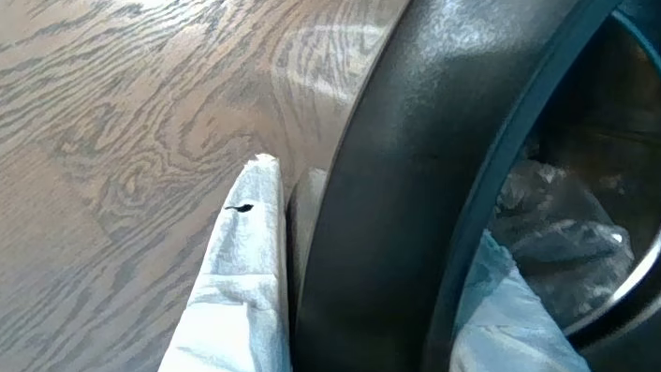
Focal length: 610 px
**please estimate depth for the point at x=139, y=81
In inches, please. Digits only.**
22.8

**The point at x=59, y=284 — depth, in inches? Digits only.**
24.2

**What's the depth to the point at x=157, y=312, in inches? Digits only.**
24.6

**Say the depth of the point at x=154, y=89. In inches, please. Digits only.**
22.9

